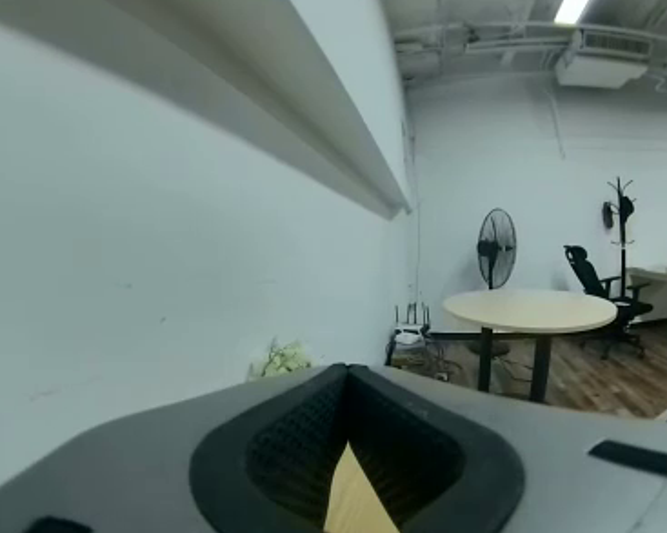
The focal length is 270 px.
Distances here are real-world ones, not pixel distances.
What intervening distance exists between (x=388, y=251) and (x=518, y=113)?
233.0 centimetres

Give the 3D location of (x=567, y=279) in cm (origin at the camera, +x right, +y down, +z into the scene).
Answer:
(251.4, 19.6, 242.9)

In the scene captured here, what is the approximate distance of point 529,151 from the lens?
2.45 m

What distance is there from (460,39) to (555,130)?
4.888 ft

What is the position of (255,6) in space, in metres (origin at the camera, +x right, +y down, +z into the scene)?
(-0.113, -0.364, 0.280)

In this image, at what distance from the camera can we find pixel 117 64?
0.702ft

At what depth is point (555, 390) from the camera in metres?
1.66

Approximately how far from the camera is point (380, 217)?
1.84 m

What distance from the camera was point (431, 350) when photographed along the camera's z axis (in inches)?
79.90

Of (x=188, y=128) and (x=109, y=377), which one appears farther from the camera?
(x=188, y=128)

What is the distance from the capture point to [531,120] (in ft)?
7.87

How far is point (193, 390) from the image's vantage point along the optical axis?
1.225 ft

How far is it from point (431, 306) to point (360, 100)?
8.710 ft

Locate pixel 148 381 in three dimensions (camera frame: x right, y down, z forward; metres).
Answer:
(-0.231, 0.149, 0.299)

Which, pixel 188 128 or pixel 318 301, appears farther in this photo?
pixel 318 301

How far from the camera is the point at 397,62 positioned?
219.6cm

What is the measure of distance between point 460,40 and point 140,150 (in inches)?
115.99

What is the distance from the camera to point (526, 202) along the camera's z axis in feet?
8.28

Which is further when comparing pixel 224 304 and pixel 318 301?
pixel 318 301

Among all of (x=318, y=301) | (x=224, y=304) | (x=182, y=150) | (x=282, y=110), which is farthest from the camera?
(x=318, y=301)

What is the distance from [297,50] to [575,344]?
137.14 inches

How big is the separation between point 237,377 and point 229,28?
58.9 cm

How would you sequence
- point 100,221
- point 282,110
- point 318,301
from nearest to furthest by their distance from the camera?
point 100,221, point 282,110, point 318,301
